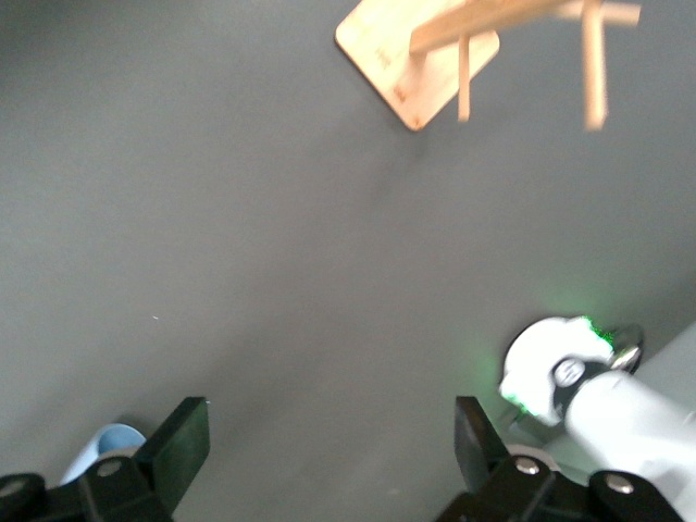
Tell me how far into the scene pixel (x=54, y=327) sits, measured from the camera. 549 mm
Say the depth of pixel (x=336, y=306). 627 mm
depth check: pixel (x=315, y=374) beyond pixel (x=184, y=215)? Yes
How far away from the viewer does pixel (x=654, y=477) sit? 497 mm
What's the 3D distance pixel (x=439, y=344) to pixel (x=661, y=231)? 430 mm
